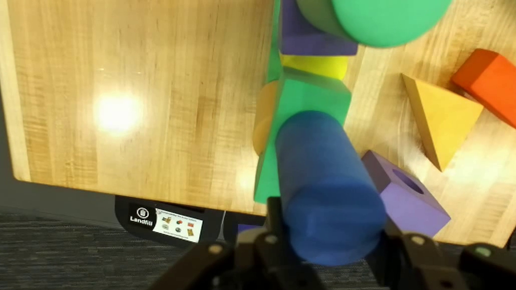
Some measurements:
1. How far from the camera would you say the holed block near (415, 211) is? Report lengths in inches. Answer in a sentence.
The holed block near (415, 211) appears at a camera distance of 13.7 inches.
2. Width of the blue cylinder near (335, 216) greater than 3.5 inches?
No.
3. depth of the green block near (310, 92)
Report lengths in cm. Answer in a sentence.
Along the camera's viewing axis, the green block near (310, 92) is 19.0 centimetres out.
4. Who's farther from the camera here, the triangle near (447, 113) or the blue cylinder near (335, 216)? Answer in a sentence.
From the camera's viewpoint, the farther of the triangle near (447, 113) and the blue cylinder near (335, 216) is the triangle.
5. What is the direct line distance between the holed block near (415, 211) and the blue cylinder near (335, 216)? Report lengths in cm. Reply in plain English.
Straight-line distance, the holed block near (415, 211) to the blue cylinder near (335, 216): 24.6 centimetres.
